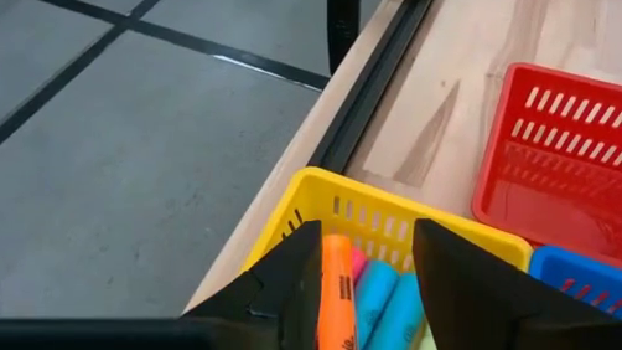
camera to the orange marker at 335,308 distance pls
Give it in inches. 7.2 in.
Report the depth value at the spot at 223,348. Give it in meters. 0.038 m.
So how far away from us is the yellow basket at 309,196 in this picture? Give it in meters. 0.204 m.
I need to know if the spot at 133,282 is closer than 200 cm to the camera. Yes.
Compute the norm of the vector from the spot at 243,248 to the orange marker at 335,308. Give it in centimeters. 7.5 cm.
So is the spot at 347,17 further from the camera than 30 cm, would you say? Yes.
